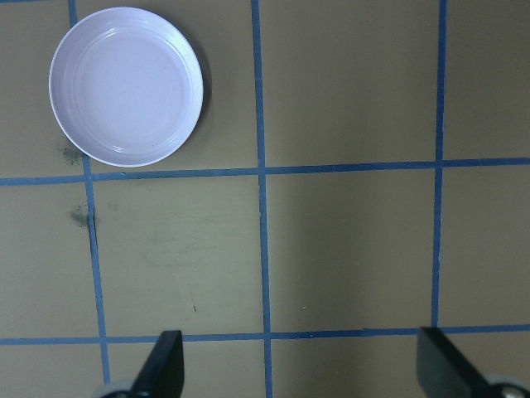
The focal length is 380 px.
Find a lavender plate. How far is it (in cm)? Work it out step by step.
Pixel: (126, 84)
Edge pixels: (49, 87), (203, 87)
Span in pixels = 203 - 49 = 154 px
Real span ~ 20.0 cm
Distance = focal length * real span / span in pixels = 380 * 20.0 / 154 = 49.4 cm
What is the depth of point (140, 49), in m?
0.504
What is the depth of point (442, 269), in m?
0.538
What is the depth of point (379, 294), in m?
0.544
